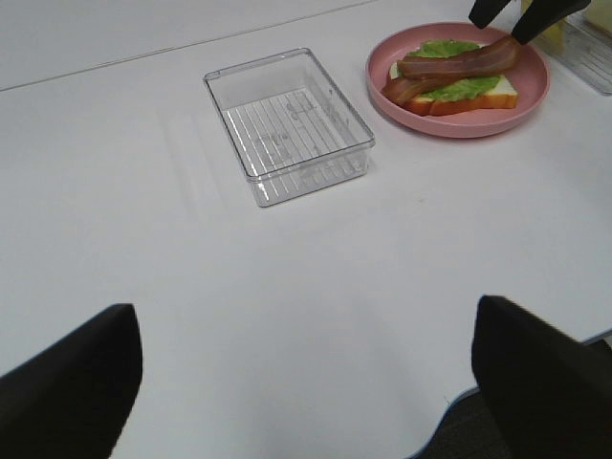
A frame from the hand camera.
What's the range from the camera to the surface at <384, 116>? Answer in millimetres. about 562 millimetres
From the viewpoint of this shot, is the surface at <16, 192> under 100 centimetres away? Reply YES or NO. YES
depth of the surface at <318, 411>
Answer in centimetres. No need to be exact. about 35 centimetres
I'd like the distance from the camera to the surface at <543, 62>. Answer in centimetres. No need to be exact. about 56 centimetres
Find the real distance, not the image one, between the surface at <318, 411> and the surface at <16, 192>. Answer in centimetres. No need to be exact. about 40 centimetres
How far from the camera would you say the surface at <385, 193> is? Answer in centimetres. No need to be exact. about 48 centimetres
